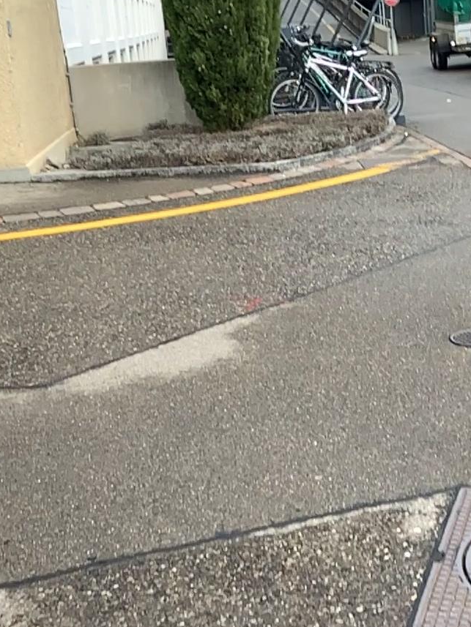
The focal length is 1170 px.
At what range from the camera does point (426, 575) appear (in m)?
2.97

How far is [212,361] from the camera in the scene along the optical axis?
15.6 feet

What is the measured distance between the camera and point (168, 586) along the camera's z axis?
3.03 metres

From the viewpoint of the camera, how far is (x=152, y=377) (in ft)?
15.0

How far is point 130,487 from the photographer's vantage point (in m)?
3.60

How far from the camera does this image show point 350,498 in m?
3.42

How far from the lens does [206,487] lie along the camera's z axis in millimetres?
3563

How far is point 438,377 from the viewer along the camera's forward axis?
429 centimetres
